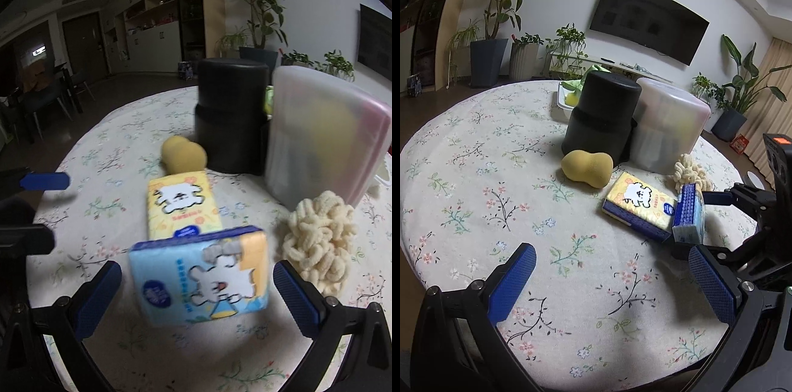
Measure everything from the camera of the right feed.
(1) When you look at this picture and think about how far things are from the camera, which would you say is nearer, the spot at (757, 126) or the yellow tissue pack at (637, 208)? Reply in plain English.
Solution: Depth-wise, of the spot at (757, 126) and the yellow tissue pack at (637, 208), the nearer is the yellow tissue pack at (637, 208).
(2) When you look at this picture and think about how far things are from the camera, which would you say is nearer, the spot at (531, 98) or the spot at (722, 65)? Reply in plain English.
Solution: Depth-wise, of the spot at (531, 98) and the spot at (722, 65), the nearer is the spot at (531, 98).
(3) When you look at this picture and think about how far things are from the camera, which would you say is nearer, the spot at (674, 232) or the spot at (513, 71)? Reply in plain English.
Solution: Depth-wise, of the spot at (674, 232) and the spot at (513, 71), the nearer is the spot at (674, 232).
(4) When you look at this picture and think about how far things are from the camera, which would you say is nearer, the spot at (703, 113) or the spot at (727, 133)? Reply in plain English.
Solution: Depth-wise, of the spot at (703, 113) and the spot at (727, 133), the nearer is the spot at (703, 113).
